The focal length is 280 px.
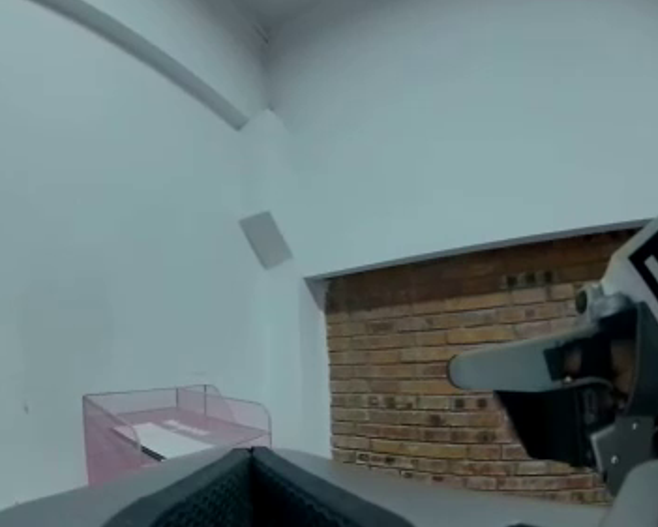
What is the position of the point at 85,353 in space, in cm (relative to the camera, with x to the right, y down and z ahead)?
(-50.2, 17.3, 42.5)

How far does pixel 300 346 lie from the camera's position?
0.99 metres

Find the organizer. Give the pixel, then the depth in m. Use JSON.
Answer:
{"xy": [197, 407], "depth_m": 0.543}

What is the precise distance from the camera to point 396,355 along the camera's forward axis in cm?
102.9

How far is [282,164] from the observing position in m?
1.14

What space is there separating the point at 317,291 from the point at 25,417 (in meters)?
1.04

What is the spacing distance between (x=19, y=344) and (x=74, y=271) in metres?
0.20

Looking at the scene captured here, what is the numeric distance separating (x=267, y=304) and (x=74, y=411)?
30.15 inches

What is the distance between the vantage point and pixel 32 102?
1.327 feet

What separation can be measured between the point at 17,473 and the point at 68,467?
0.11 meters

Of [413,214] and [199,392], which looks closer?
[199,392]

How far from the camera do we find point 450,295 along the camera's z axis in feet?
3.33

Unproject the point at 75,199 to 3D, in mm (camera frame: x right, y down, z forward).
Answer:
(-554, -176, 483)

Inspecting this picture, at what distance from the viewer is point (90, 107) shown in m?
0.56

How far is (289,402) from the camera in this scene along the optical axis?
93.1 cm

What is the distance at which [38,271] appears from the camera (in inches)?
14.81

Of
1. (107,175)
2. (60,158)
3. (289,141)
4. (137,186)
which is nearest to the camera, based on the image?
(60,158)

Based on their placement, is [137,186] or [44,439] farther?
[137,186]
